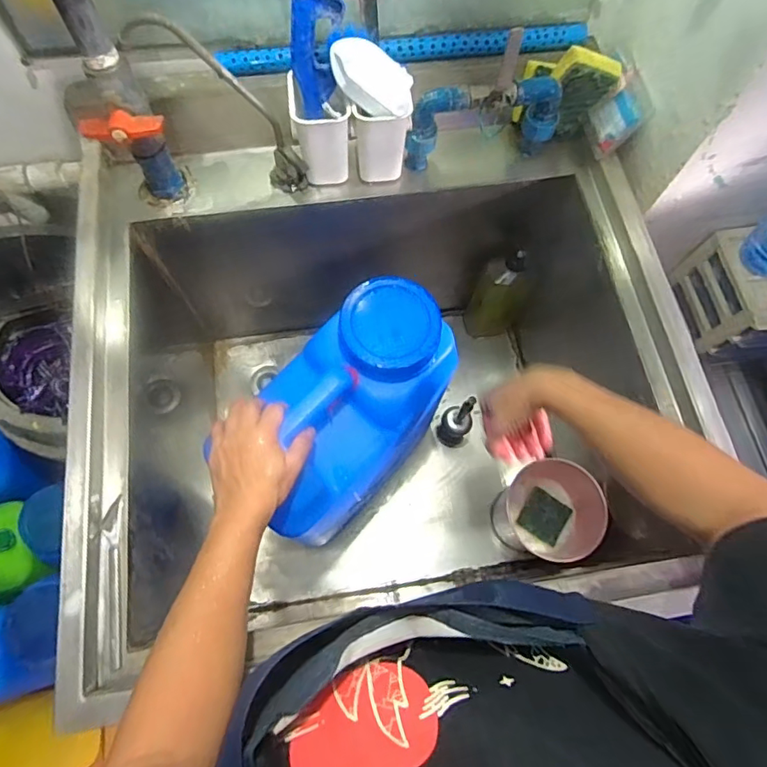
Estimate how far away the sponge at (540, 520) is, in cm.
85.2
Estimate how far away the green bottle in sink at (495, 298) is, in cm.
95.2
